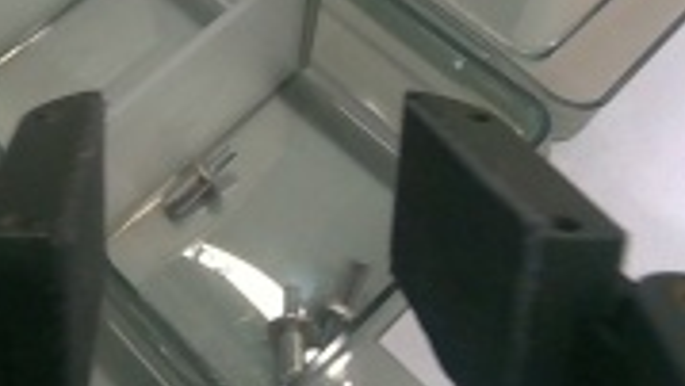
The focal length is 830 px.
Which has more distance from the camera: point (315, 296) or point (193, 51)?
point (315, 296)

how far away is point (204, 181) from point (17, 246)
0.097 m

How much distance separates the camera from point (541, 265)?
0.077 m

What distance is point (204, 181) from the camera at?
0.165 m

